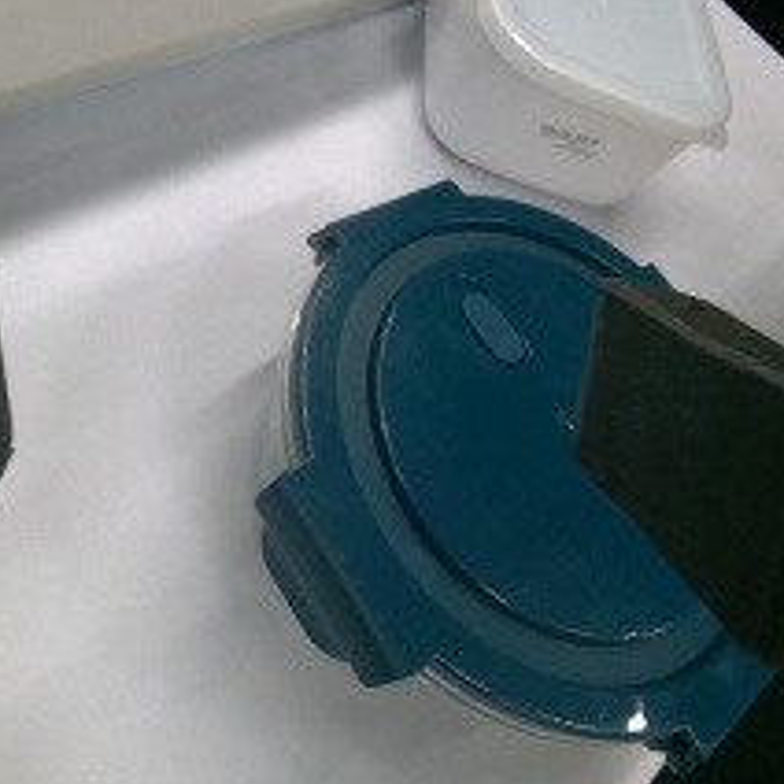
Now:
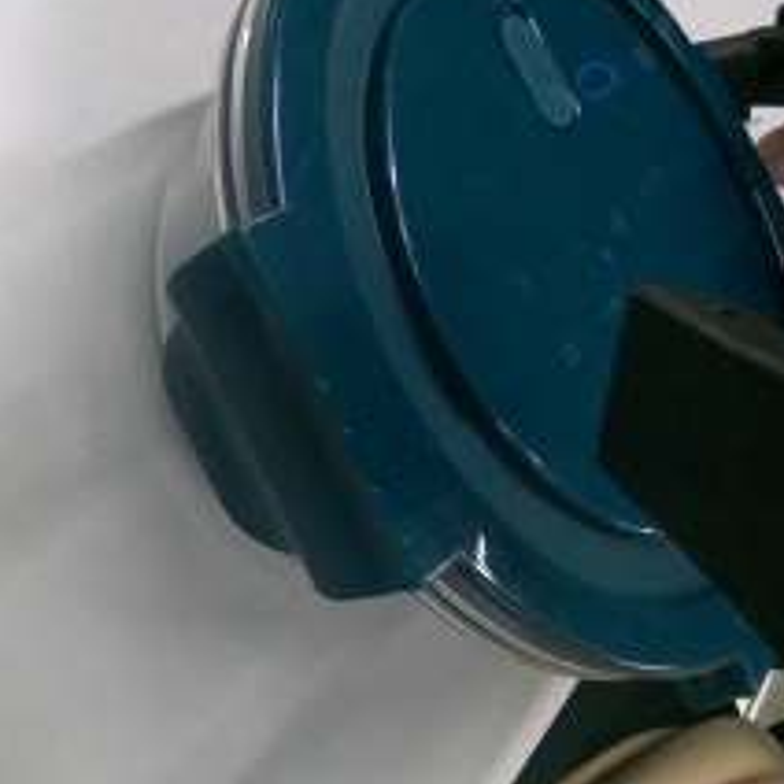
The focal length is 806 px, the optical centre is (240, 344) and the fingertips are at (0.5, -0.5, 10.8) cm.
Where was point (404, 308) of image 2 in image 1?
[401, 510]
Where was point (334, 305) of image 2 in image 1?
[347, 511]
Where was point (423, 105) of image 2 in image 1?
[405, 375]
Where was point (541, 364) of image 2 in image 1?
[498, 536]
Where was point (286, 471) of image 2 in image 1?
[330, 611]
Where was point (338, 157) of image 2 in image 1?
[344, 424]
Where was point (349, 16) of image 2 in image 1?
[352, 324]
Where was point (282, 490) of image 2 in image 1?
[333, 621]
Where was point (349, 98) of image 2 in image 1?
[355, 378]
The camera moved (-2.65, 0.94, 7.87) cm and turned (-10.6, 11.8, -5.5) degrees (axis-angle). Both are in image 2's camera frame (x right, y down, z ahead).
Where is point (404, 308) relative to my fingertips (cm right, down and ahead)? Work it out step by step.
In image 1: (401, 510)
Lens distortion: small
With the camera's turn undone = (401, 510) rotated by (10.6, -11.8, 5.5) degrees = (222, 363)
Parallax in x = 222 - 404 = -182 px
Pixels from centre = 222 - 240 = -18 px
Depth = (focal length * move right - pixels from centre * move ahead) / parallax = (806 * (-2.65) - (-18) * 7.87) / (-182) = (-2135.9 - (-141.66)) / (-182) = -1994.24 / (-182) = 11.0 cm
Right of the camera = (x - centre x) * depth / focal length = (404 - 240) * 11.0 / 806 = 2.2 cm
Down from the camera = (y - centre y) * depth / focal length = (308 - 344) * 11.0 / 806 = -0.5 cm
From the fingertips = (right, down, depth) - fingertips = (2.2, -0.5, 11.0) - (0.5, -0.5, 10.8) = (1.7, 0.0, 0.2) cm
Would the fingertips close on that exact spot? yes
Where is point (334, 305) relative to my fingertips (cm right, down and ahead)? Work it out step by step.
In image 1: (347, 511)
Lens distortion: small
With the camera's turn undone = (347, 511) rotated by (10.6, -11.8, 5.5) degrees = (171, 360)
Parallax in x = 171 - 334 = -163 px
Pixels from centre = 171 - 240 = -69 px
Depth = (focal length * move right - pixels from centre * move ahead) / parallax = (806 * (-2.65) - (-69) * 7.87) / (-163) = (-2135.9 - (-543.03)) / (-163) = -1592.87 / (-163) = 9.8 cm
Right of the camera = (x - centre x) * depth / focal length = (334 - 240) * 9.8 / 806 = 1.1 cm
Down from the camera = (y - centre y) * depth / focal length = (305 - 344) * 9.8 / 806 = -0.5 cm
From the fingertips = (right, down, depth) - fingertips = (1.1, -0.5, 9.8) - (0.5, -0.5, 10.8) = (0.6, 0.0, -1.0) cm
Would the fingertips close on that exact spot? yes
